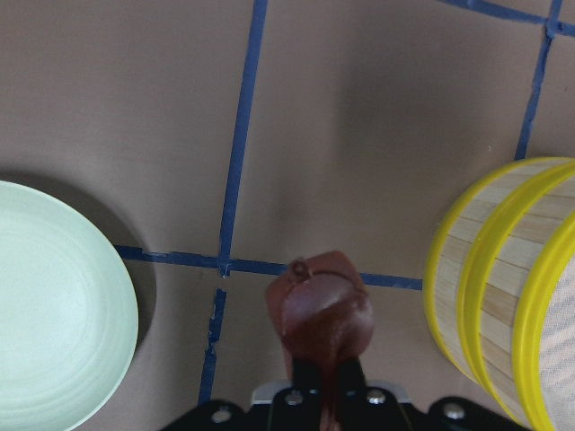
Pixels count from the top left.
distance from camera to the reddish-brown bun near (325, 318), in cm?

The depth is 13.8 centimeters.

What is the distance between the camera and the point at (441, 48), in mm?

The depth is 341 millimeters.

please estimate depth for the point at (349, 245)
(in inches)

Approximately 14.0 inches.

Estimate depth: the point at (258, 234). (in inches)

About 13.4 inches.

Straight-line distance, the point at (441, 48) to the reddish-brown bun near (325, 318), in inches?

Approximately 11.4 inches.

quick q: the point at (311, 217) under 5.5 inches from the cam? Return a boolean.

False

